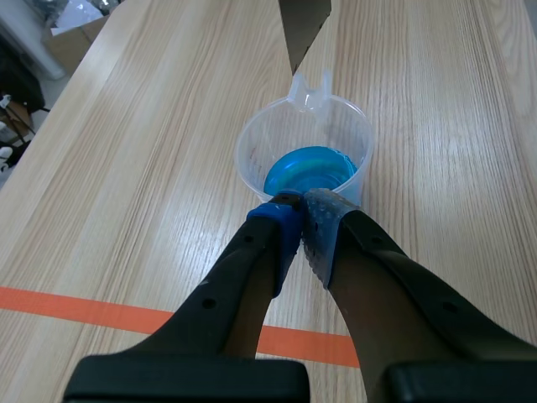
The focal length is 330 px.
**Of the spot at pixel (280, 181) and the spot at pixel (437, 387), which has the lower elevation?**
the spot at pixel (280, 181)

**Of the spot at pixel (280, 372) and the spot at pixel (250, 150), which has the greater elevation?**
the spot at pixel (280, 372)

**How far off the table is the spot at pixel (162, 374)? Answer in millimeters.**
211 mm

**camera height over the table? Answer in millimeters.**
256 mm

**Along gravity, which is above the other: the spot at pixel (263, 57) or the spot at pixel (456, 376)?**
the spot at pixel (456, 376)

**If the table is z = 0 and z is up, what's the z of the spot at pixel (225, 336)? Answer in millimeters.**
194 mm

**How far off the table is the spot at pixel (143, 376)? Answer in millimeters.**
211 mm

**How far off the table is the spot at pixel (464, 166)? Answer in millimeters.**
0 mm

